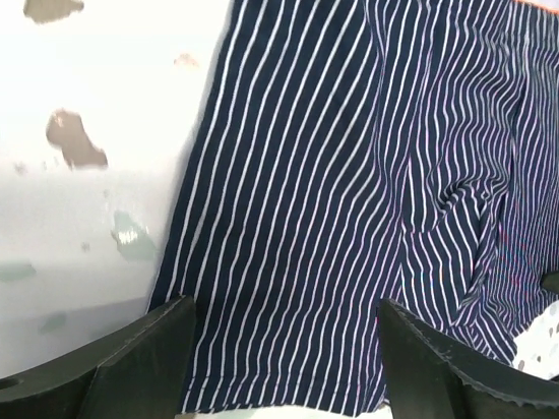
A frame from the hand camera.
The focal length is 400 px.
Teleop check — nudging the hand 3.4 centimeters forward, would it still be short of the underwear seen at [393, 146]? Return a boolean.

True

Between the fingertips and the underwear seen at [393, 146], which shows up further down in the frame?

In the frame, the fingertips appear further down.

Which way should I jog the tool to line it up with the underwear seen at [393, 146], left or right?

The lateral correction needed for the underwear seen at [393, 146] is to the right.

